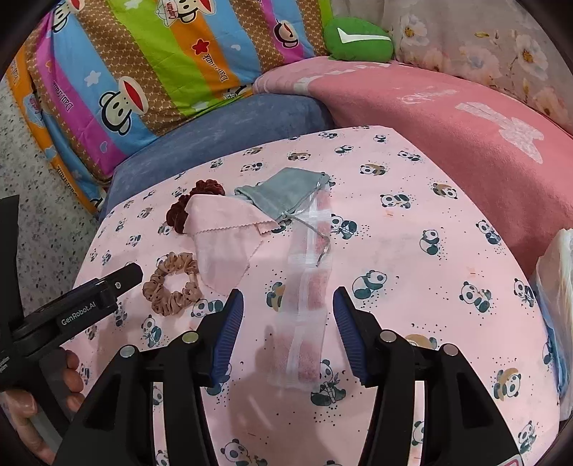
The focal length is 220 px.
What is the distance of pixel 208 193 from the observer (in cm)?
27.2

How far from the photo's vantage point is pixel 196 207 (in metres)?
0.217

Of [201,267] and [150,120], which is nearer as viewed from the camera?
[201,267]

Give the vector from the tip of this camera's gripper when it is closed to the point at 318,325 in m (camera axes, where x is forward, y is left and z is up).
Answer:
(0.032, -0.022, -0.028)

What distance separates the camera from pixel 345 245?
0.204 meters

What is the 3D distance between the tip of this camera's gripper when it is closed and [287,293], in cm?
5.6

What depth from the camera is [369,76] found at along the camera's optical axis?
0.483m

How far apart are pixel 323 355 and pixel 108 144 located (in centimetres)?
90.6

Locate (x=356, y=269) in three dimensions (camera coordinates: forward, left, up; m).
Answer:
(0.185, -0.059, -0.024)

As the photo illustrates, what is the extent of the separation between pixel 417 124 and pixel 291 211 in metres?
0.322

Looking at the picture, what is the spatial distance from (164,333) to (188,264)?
0.077m

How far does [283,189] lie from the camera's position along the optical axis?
25.7 cm

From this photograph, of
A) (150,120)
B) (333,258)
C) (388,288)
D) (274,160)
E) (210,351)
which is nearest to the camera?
(210,351)

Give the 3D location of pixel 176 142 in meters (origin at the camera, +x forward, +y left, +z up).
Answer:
(0.597, 0.359, 0.316)

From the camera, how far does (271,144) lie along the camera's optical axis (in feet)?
1.243

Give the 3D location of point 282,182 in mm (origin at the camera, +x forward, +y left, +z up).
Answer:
(269, 6, 73)

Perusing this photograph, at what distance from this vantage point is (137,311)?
0.203 m

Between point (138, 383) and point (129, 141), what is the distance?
0.884 meters

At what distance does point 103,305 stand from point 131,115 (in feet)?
2.668

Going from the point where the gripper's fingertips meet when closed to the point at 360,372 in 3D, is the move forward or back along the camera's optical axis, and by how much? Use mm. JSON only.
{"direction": "back", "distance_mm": 60}

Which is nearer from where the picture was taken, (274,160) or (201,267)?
(201,267)

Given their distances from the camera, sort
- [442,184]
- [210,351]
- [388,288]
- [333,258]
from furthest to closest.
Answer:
[442,184]
[333,258]
[388,288]
[210,351]

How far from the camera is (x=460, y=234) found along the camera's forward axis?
177 mm

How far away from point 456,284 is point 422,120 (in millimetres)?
326

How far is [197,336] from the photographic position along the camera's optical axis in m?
0.076

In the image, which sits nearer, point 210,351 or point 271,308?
point 210,351

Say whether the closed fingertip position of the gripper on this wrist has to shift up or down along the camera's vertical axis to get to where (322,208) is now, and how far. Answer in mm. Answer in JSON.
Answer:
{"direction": "up", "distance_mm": 71}
